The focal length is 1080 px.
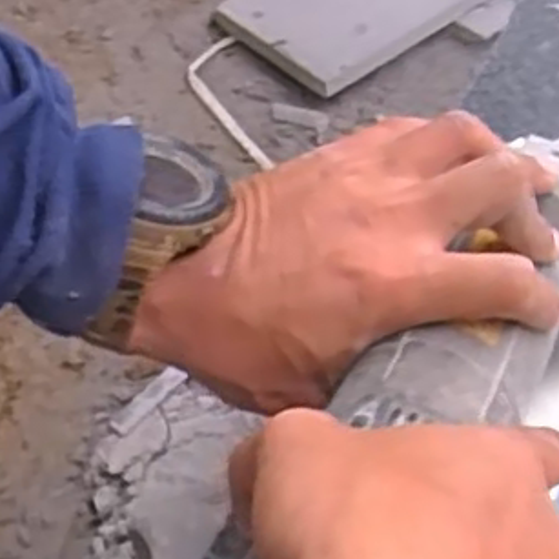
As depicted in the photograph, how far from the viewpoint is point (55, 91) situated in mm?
331

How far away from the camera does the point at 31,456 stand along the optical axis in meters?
0.662

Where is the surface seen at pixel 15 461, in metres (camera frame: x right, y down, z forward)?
(-0.158, 0.108, 0.660)

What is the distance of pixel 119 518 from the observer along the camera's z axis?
0.637 m

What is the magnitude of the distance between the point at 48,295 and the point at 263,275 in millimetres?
68

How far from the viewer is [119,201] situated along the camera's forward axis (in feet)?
1.113

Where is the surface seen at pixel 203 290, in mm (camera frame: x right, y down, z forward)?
(-25, 3, 350)

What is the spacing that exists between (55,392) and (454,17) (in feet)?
1.464

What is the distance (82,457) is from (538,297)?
0.391m

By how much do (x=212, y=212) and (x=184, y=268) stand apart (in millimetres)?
20

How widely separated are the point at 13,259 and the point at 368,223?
112 mm

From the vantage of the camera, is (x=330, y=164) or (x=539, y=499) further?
(x=330, y=164)

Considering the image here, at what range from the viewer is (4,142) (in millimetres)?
319

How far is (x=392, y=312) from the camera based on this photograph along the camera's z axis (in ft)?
1.129

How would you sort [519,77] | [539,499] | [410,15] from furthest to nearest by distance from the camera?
[410,15], [519,77], [539,499]

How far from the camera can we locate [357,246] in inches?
13.61

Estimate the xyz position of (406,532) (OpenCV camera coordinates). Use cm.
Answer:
(2.8, 5.5, 24.2)

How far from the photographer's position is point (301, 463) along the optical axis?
269mm

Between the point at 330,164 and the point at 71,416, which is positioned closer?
the point at 330,164

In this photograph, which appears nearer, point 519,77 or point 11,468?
point 519,77

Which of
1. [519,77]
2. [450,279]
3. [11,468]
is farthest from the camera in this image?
[11,468]

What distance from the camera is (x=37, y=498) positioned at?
2.117 ft

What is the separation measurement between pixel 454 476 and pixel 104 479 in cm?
41.8
